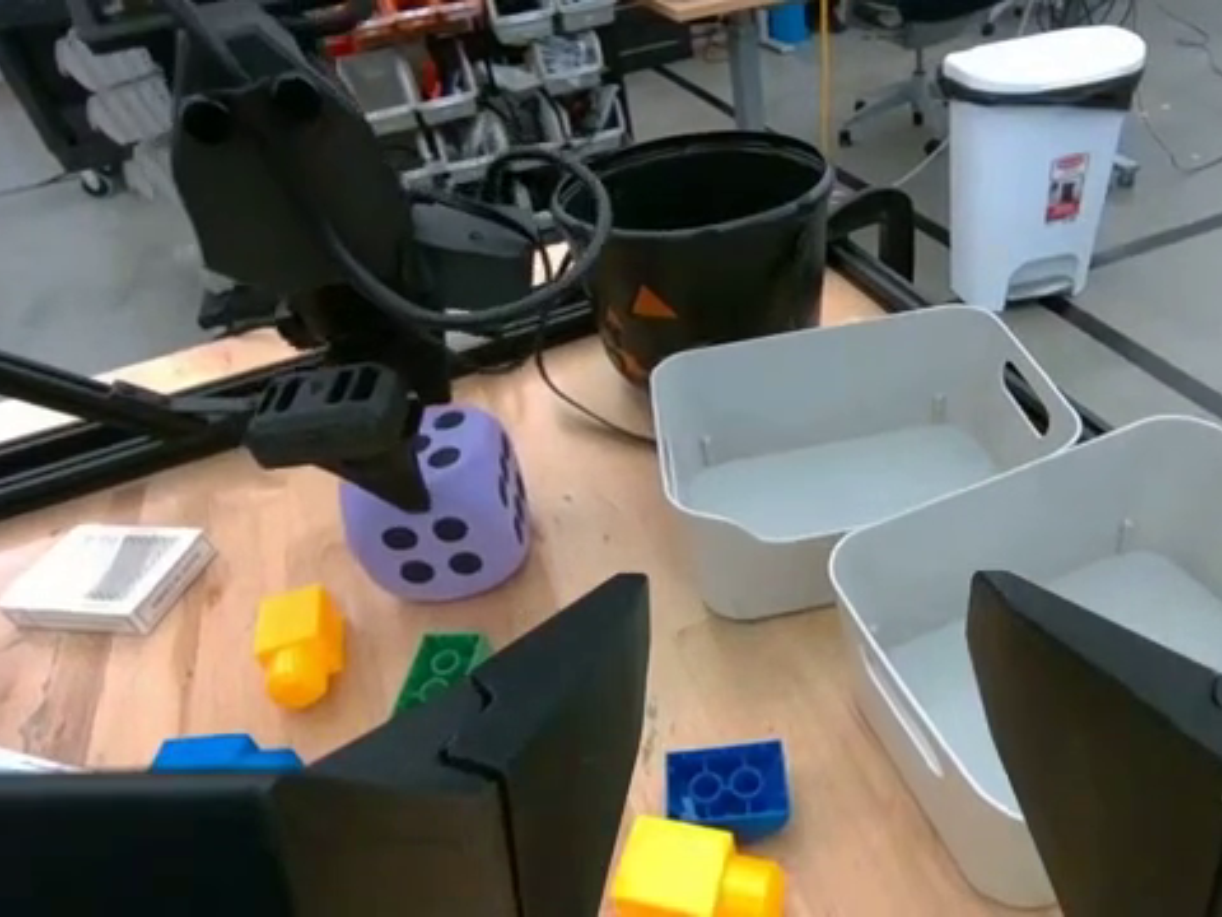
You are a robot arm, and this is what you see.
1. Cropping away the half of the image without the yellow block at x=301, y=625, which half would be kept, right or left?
Left
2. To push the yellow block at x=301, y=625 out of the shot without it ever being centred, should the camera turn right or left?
Right
